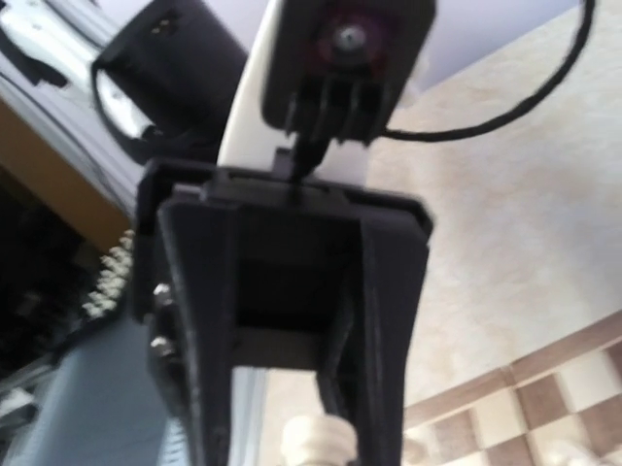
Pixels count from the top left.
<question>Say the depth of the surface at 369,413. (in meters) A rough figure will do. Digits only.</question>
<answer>0.11</answer>
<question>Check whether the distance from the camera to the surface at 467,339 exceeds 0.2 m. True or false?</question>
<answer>true</answer>
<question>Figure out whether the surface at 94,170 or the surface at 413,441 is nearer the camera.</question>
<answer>surface at 413,441</answer>
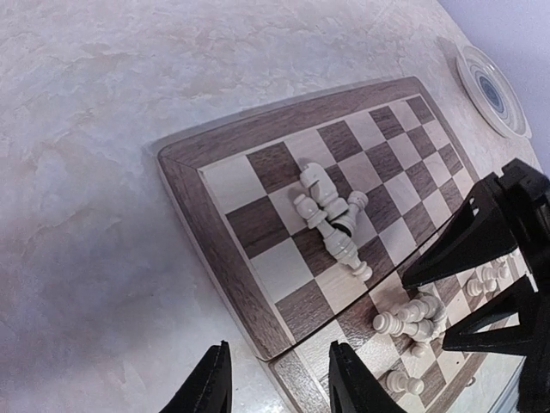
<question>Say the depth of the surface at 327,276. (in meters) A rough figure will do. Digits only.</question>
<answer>0.19</answer>
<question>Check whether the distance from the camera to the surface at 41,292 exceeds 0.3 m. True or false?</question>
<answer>false</answer>
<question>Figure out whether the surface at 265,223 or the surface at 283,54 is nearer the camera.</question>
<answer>surface at 265,223</answer>
